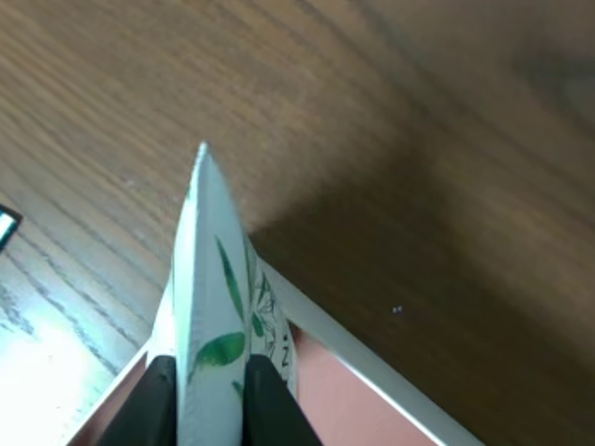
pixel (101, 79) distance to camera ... 26.3 cm
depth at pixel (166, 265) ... 26.8 cm
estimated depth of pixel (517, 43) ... 27.0 cm
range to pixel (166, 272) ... 26.8 cm
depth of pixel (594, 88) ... 27.2 cm
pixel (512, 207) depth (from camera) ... 27.3 cm
